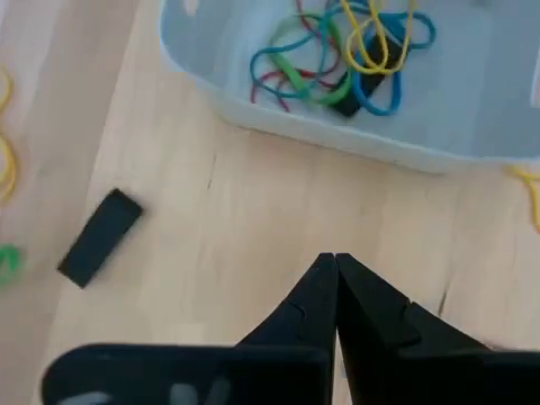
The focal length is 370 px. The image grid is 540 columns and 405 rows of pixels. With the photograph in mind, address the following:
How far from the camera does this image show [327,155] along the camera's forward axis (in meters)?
0.24

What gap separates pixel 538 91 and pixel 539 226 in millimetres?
91

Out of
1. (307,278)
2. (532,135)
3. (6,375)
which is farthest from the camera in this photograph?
(6,375)

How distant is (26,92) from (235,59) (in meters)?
0.14

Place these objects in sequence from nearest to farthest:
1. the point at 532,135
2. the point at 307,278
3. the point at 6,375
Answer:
the point at 307,278 < the point at 532,135 < the point at 6,375

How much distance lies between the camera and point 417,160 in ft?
0.68

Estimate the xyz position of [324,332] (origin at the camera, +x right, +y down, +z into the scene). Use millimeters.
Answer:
(9, 22, 61)

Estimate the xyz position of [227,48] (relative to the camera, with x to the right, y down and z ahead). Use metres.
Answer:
(-0.027, -0.099, 0.238)

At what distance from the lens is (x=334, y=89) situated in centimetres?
22.8

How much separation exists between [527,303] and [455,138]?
117 millimetres

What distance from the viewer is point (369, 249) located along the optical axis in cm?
23.0

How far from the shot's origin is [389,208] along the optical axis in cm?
23.3

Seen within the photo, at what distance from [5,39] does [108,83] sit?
0.236ft

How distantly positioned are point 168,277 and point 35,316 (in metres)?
0.08

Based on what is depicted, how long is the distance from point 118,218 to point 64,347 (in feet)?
0.28

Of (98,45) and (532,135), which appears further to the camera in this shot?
(98,45)

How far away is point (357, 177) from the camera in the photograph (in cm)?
23.5

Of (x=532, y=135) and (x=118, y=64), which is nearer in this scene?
(x=532, y=135)

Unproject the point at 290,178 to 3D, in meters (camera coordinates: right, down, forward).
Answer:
(0.014, -0.015, 0.234)

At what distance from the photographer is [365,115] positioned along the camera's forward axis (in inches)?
9.20

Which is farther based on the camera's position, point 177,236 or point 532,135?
point 177,236

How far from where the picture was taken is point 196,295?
0.23m

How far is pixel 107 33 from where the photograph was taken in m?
0.24
